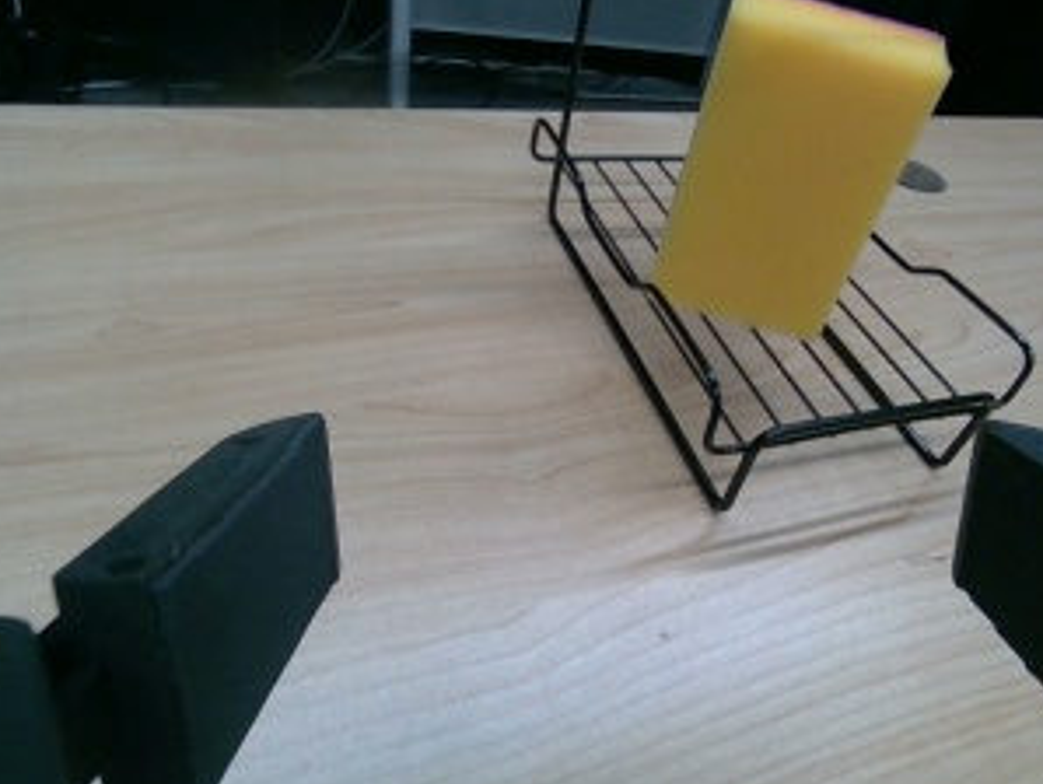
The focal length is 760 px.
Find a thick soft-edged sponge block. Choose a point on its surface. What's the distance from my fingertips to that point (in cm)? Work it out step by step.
Where the fingertips would meet: at (639, 460), depth ≈ 11.4 cm
Thick soft-edged sponge block: at (827, 78), depth ≈ 23.3 cm
Forward = object depth - fingertip depth = 23.3 - 11.4 = 11.9 cm
Right of the fingertips ≈ 6.8 cm
Down from the fingertips ≈ -10.9 cm
Straight-line distance = √(forward² + right² + down²) = √(11.9² + 6.8² + (-10.9)²) = 17.5 cm
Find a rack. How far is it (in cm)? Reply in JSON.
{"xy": [750, 390], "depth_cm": 32.9}
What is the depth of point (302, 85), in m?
1.749
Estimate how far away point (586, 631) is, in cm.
23.4
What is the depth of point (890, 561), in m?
0.276
